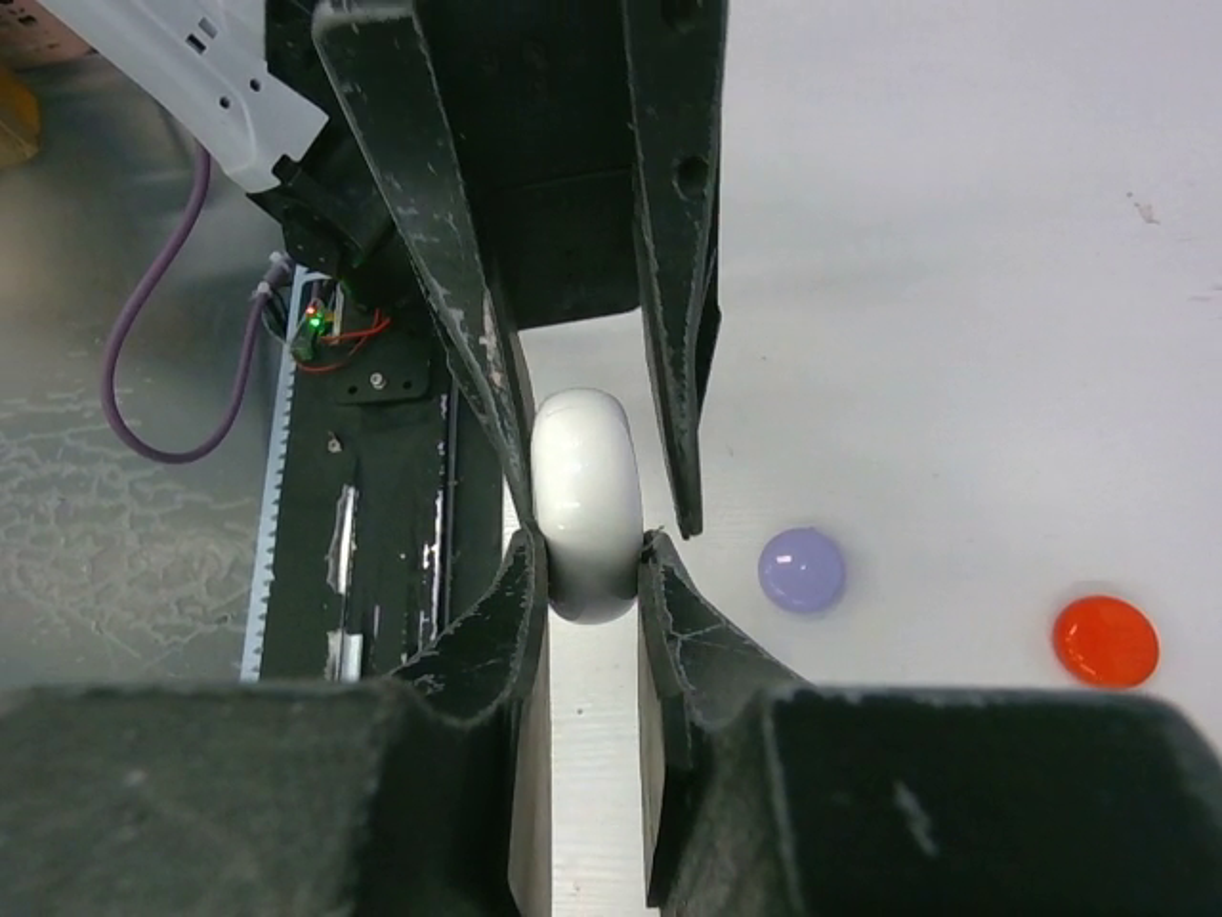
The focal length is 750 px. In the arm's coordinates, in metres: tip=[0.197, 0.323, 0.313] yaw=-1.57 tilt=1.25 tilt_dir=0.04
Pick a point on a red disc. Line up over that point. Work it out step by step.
Red disc: at (1104, 640)
Spot straight below the gripper: (601, 545)
Gap right in the image ≈ 0.229 m
Gap up in the image ≈ 0.011 m (as if seen from straight overhead; perspective puts the point's pixel below the landing spot)
Image right, in the arm's axes = (cos(yaw), sin(yaw)) = (cos(-1.57), sin(-1.57)) = (0.001, -1.000)
Image up, in the arm's axes = (-sin(yaw), cos(yaw)) = (1.000, 0.001)
Move = gap right * image right + gap up * image up = 0.229 * (0.001, -1.000) + 0.011 * (1.000, 0.001) = (0.011, -0.229) m
New position = tip + move = (0.197, 0.323) + (0.011, -0.229) = (0.208, 0.094) m
Length of the move = sqrt(0.011^2 + (-0.229)^2) = 0.229 m
Lined up to begin with (within 0.02 m)? 0.229 >= 0.02, so no
